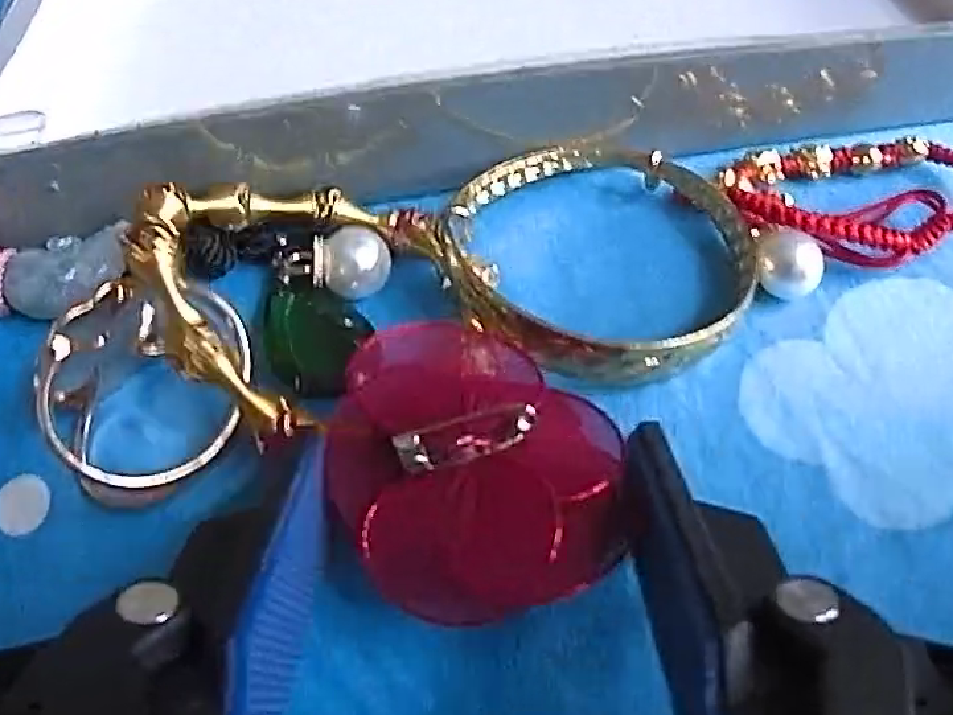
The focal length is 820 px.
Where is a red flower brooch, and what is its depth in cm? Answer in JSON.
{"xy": [483, 504], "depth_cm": 10.4}
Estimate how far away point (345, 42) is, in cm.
22.1
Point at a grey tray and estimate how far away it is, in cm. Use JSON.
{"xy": [944, 74], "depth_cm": 17.7}
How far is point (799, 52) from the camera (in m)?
0.163
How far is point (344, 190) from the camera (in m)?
0.171
